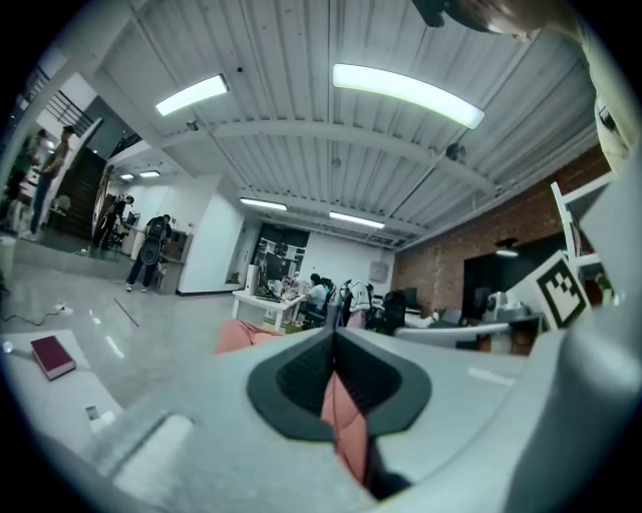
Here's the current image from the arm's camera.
Input: What's the camera depth reading for the spot at (x=343, y=138)? Report lengths in feet. No need to be exact. Don't use digits.
Output: five feet
Input: Range to the spot at (x=293, y=130)? Report lengths in feet. No need to be exact. Don't use digits.
Output: five feet
Input: In terms of distance from the camera, does the spot at (x=456, y=244) exceed the pink cushion at (x=246, y=336)?
Output: yes
